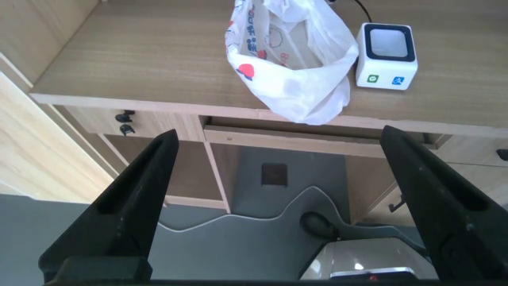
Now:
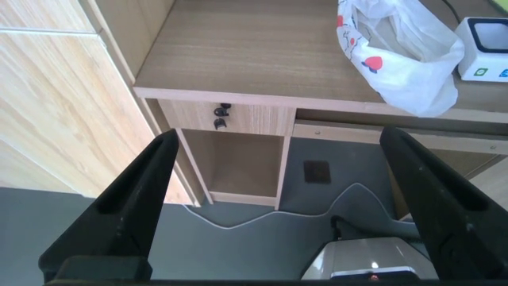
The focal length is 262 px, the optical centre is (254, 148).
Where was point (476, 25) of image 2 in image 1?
[372, 31]
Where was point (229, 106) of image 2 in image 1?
[133, 112]
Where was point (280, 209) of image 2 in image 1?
[232, 212]
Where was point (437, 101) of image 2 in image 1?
[320, 108]
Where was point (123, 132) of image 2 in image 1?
[41, 137]
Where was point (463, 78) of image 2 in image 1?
[358, 84]
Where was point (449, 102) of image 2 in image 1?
[335, 110]
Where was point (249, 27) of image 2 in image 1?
[163, 32]
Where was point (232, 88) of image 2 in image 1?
[127, 95]
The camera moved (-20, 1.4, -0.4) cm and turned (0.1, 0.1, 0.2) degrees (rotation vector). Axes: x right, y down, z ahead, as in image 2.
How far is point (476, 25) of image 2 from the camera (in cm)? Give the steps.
In image 1: (372, 31)
Lens distortion: small
Corrected for the turn = (372, 31) rotated by (-0.1, -0.1, -0.2) degrees = (371, 31)
Shift in x = 371 - 476 = -105 px
Pixels from centre = 371 - 254 = 117 px
Depth = (focal length * move right - pixels from centre * move ahead) / shift = (262 * (-20) - 117 * (-0.4)) / (-105) = (-5240 - (-46.8)) / (-105) = -5193.2 / (-105) = 49.5 cm
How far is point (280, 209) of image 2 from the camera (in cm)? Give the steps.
In image 1: (232, 212)
Lens distortion: small
Corrected for the turn = (232, 212) rotated by (-0.1, -0.1, -0.2) degrees = (232, 213)
Shift in x = 232 - 280 = -48 px
Pixels from centre = 232 - 254 = -22 px
Depth = (focal length * move right - pixels from centre * move ahead) / shift = (262 * (-20) - (-22) * (-0.4)) / (-48) = (-5240 - 8.8) / (-48) = -5248.8 / (-48) = 109.4 cm
